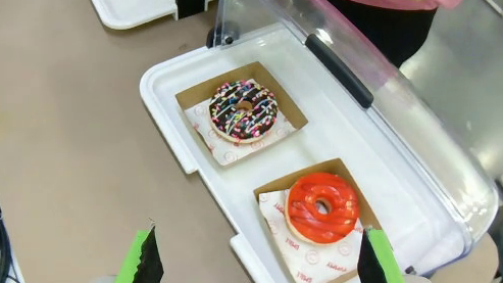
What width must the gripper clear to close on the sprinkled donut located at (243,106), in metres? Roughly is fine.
Approx. 0.09 m

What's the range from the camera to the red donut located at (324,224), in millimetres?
Approx. 427 mm

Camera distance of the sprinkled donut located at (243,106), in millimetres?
Approx. 499 mm

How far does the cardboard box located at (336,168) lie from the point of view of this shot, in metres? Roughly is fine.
Approx. 0.47 m

